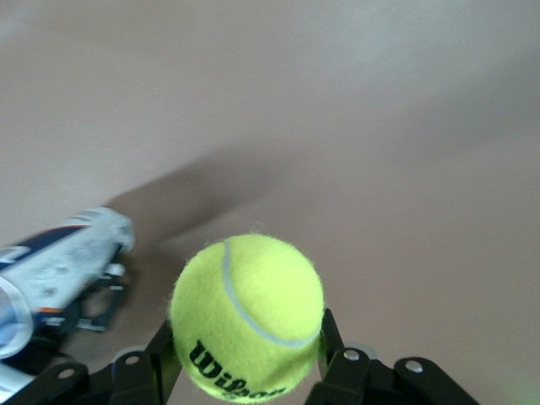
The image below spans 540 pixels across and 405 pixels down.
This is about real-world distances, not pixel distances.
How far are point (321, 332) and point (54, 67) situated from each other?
422mm

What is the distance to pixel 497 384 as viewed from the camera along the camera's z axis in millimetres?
481

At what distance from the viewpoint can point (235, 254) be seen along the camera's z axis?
0.14 m

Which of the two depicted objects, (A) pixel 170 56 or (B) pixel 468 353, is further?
(B) pixel 468 353

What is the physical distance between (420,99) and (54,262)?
1.357 feet

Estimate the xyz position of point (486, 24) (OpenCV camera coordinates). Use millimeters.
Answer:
(228, -191, 344)

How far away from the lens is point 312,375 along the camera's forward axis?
18.62 inches

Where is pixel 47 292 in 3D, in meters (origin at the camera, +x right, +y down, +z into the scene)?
(-0.193, 0.076, 0.278)

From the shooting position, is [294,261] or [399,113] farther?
[399,113]

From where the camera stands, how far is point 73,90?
1.258 ft

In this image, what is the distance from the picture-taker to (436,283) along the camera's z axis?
0.44 metres

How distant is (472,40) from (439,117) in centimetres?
8.4

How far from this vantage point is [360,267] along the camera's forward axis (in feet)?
1.43

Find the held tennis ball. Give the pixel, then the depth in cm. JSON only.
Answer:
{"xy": [246, 316], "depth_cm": 12.0}

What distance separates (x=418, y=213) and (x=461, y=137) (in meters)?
0.10

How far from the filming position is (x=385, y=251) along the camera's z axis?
427 millimetres

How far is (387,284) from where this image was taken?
441mm

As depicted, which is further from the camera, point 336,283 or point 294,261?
point 336,283
